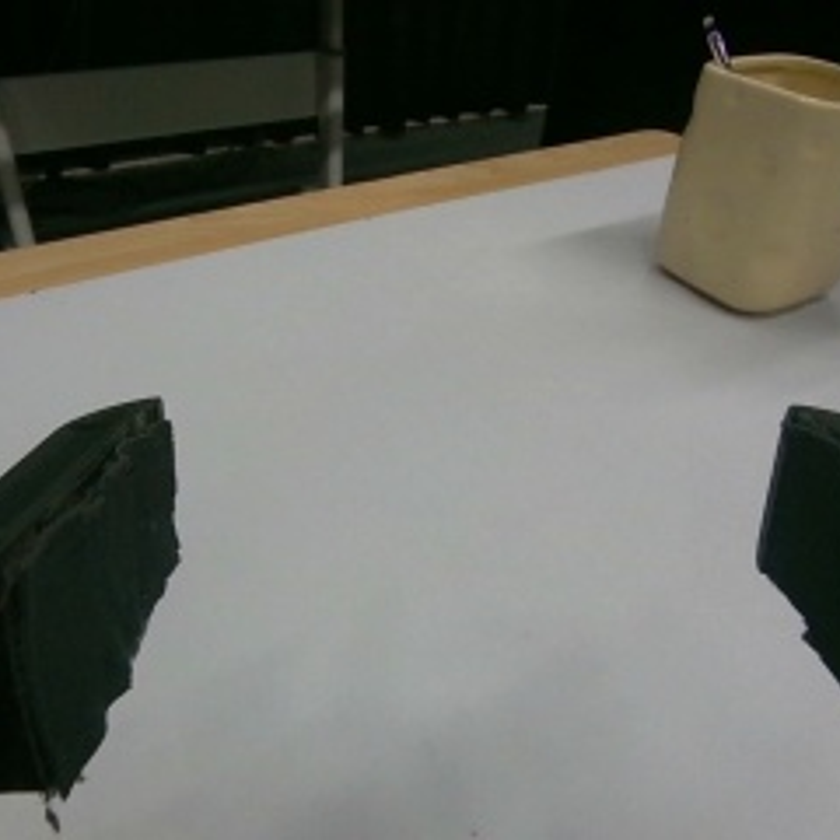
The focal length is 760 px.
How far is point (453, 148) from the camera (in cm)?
243.4
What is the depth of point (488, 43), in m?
2.445
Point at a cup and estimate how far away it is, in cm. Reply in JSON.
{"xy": [803, 120], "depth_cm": 33.8}
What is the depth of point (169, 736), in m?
0.200
